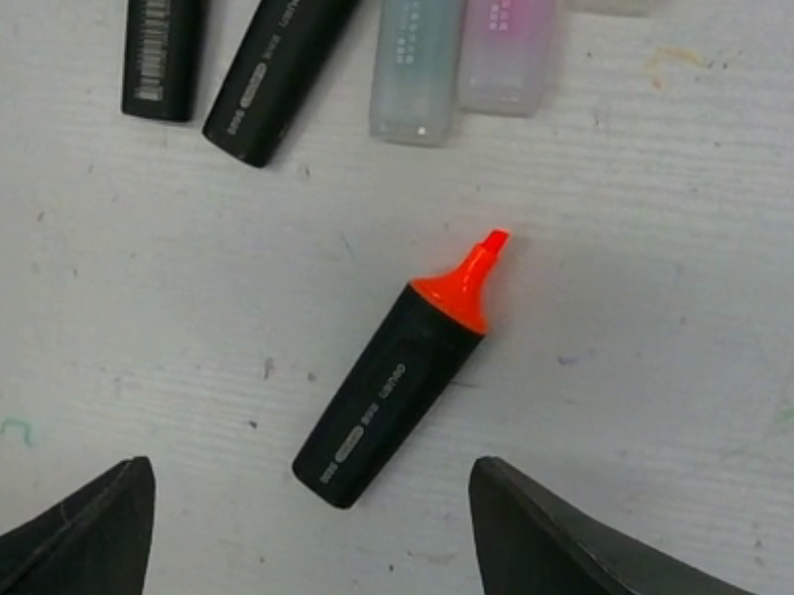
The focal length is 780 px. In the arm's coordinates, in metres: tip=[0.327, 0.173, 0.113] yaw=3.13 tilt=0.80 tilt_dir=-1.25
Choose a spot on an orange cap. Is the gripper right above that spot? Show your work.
Orange cap: pixel (453, 293)
Spot straight below the gripper: (406, 367)
Error right in the picture: about 0.013 m
Error up in the picture: about 0.022 m
Picture right, in the arm's axes = (cos(yaw), sin(yaw)) = (cos(3.13), sin(3.13)) = (-1.000, 0.012)
Picture up, in the arm's axes = (-sin(yaw), cos(yaw)) = (-0.012, -1.000)
Move = error right * picture right + error up * picture up = 0.013 * (-1.000, 0.012) + 0.022 * (-0.012, -1.000) = (-0.013, -0.022) m
New position = tip + move = (0.327, 0.173) + (-0.013, -0.022) = (0.314, 0.151) m
Distance to move = sqrt((-0.013)^2 + (-0.022)^2) = 0.026 m
Lined up (within 0.02 m)? 0.026 >= 0.02, so no
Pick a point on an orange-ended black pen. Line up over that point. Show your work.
Orange-ended black pen: pixel (431, 331)
Spot straight below the gripper: (406, 367)
Error right in the picture: about 0.007 m
Error up in the picture: about 0.012 m
Picture right, in the arm's axes = (cos(yaw), sin(yaw)) = (cos(3.13), sin(3.13)) = (-1.000, 0.012)
Picture up, in the arm's axes = (-sin(yaw), cos(yaw)) = (-0.012, -1.000)
Move = error right * picture right + error up * picture up = 0.007 * (-1.000, 0.012) + 0.012 * (-0.012, -1.000) = (-0.007, -0.012) m
New position = tip + move = (0.327, 0.173) + (-0.007, -0.012) = (0.320, 0.161) m
Distance to move = sqrt((-0.007)^2 + (-0.012)^2) = 0.014 m
Lined up before moving (within 0.02 m)? 0.014 < 0.02, so yes
